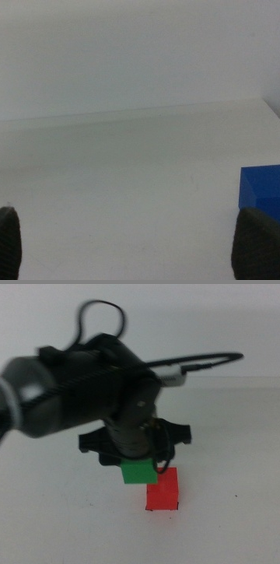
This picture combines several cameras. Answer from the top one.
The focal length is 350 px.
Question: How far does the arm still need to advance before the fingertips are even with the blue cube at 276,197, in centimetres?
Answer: Approx. 17.0 centimetres

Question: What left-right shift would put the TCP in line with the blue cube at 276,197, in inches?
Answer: Right: 5.4 inches

